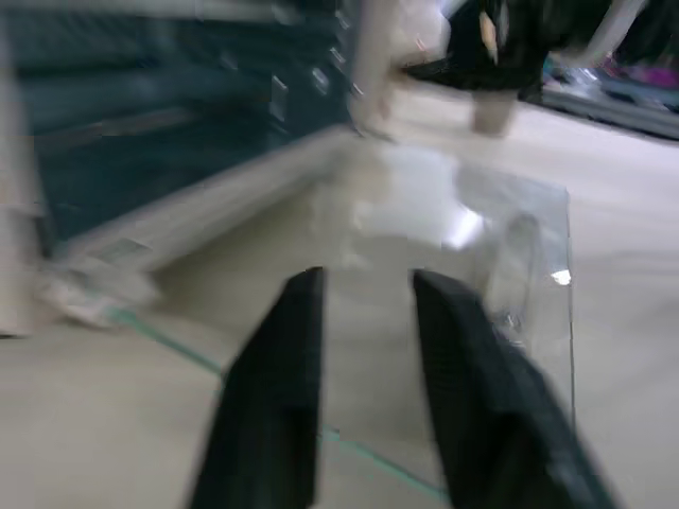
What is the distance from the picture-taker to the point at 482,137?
0.53 metres

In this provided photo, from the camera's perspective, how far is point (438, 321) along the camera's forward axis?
3.10 inches

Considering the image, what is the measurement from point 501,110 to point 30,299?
21.22 inches

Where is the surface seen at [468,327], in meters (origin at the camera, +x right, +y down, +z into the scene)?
(0.022, 0.012, 0.070)

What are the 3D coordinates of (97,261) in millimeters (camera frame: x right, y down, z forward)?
(-85, 2, 145)

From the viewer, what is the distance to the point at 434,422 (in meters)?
0.07

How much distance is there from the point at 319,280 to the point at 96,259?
9.8 cm

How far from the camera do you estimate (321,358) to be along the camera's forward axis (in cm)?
7.0

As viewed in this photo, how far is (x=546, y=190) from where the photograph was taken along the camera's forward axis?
39.6cm

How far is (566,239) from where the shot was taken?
310 mm

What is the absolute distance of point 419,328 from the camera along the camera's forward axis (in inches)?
3.49

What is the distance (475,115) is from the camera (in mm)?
553

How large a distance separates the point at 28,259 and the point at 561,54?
0.26 m

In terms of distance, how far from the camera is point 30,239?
0.13 m

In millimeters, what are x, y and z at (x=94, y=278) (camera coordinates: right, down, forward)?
(-86, 8, 145)
